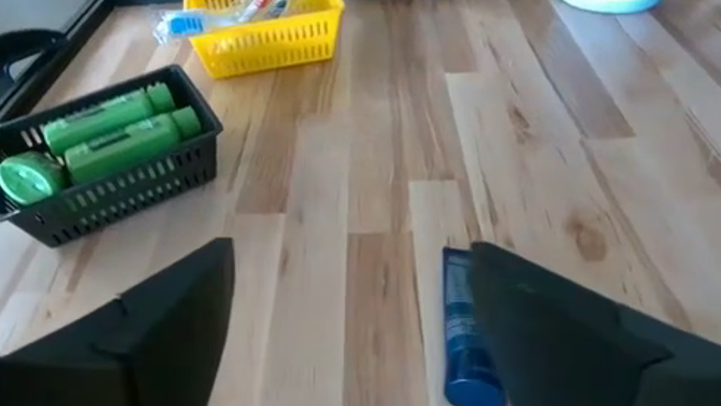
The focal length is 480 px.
Taking leftward in the camera view as positive, is the sideways position of the blue tube at (476, 396) minus that of the gripper positive or negative?
Answer: negative
With the camera held level facing south, which way from centre lies the blue tube at (476, 396), west or east?
Answer: west
